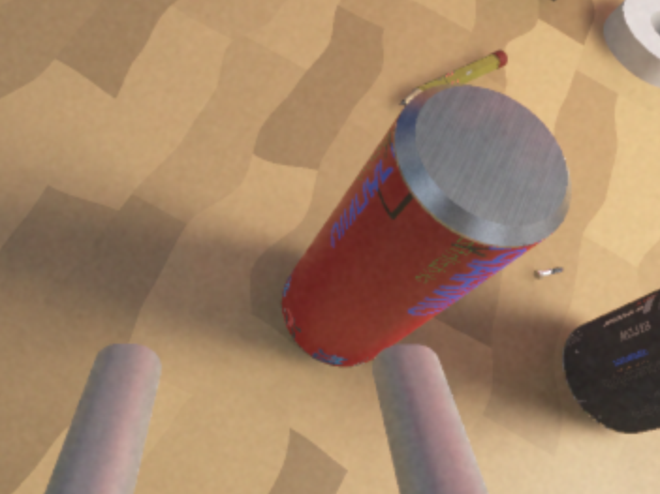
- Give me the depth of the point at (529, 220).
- 167mm.
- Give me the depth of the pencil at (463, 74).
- 367mm.
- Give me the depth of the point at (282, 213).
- 301mm.
